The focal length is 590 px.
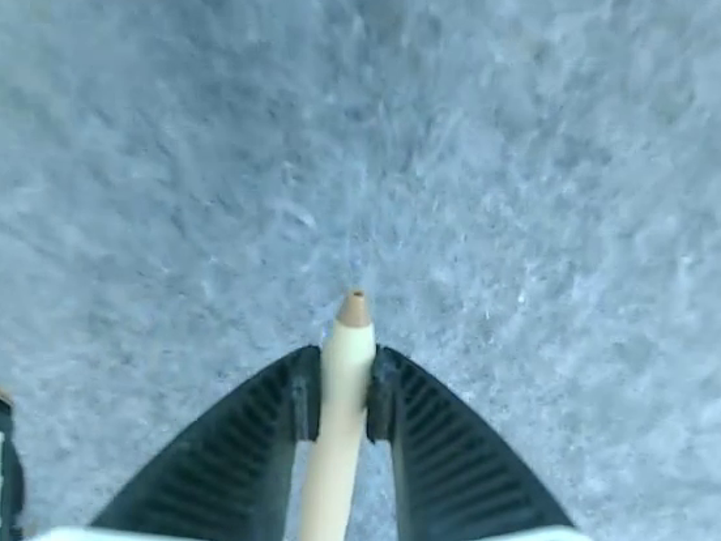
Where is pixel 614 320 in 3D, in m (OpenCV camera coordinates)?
(0.077, 0.015, 0.178)

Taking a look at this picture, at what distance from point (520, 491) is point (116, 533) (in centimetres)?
5.6

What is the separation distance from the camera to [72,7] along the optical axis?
16.5 centimetres

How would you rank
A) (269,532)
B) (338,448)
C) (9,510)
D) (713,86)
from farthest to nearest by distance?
(9,510), (713,86), (338,448), (269,532)

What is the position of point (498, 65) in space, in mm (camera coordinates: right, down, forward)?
(38, -57, 162)

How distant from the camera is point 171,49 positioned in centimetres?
16.6

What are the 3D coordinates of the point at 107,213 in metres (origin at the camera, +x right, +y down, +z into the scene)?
(-0.076, -0.017, 0.179)

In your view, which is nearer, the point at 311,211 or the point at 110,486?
the point at 311,211

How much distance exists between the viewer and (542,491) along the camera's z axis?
0.288ft

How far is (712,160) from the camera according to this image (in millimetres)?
165

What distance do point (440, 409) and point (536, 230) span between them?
8.3 centimetres

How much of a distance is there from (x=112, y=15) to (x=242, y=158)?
5.2 cm

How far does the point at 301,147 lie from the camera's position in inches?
6.72

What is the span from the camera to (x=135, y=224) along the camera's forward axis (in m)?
0.180

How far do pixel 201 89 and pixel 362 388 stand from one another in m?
0.100

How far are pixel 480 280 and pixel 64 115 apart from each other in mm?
131

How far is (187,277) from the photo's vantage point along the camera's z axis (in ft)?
0.599

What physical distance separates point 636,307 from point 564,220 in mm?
35

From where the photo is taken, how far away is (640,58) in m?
0.159

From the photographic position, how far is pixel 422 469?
0.308 feet

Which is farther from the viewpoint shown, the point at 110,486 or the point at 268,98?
the point at 110,486

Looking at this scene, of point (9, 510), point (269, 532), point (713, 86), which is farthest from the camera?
point (9, 510)

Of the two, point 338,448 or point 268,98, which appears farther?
point 268,98
